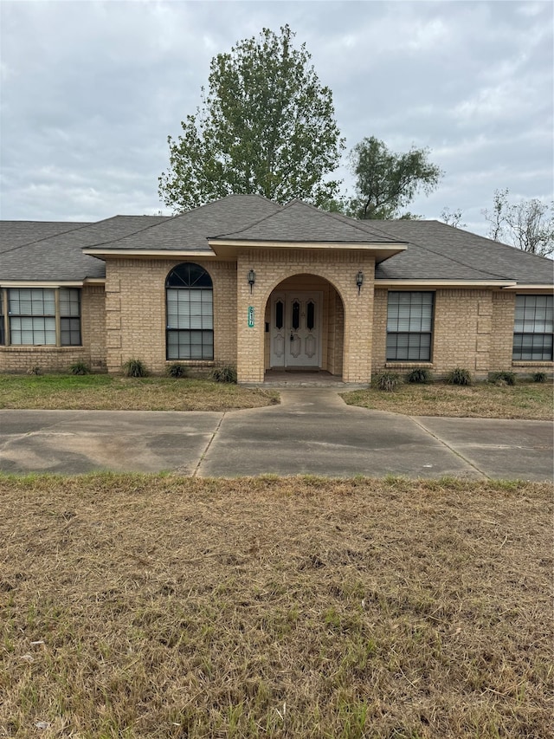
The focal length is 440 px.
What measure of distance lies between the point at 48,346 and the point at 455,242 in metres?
13.6

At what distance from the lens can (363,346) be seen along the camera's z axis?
36.7ft

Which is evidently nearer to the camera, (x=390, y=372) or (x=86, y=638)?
(x=86, y=638)

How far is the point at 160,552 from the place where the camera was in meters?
3.12

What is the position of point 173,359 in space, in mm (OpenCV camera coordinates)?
(-2895, -267, 12438)

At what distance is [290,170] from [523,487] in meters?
27.4

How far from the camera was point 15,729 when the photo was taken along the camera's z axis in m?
1.81

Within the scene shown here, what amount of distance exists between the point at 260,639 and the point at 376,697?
2.05ft

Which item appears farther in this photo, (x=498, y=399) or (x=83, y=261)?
(x=83, y=261)

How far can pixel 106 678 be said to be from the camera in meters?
2.04

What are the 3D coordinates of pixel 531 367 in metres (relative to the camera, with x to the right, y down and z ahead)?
(7.65, -0.05, 13.34)

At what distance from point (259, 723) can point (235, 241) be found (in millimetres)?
9275

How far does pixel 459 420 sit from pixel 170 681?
22.1 feet

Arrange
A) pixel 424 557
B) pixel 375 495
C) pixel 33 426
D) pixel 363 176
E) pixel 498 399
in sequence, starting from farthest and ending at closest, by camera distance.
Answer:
pixel 363 176 > pixel 498 399 > pixel 33 426 > pixel 375 495 > pixel 424 557

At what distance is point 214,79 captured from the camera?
2809 cm

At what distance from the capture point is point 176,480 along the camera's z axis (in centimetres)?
450

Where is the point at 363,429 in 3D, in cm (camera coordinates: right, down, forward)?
(135, 93, 695)

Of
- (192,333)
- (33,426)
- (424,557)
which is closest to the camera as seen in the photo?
(424,557)

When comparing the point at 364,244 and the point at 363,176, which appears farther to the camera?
the point at 363,176

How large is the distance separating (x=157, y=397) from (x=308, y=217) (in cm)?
612

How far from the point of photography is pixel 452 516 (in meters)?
3.79

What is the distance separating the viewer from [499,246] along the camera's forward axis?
50.4 ft

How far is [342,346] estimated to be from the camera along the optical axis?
12.4 metres
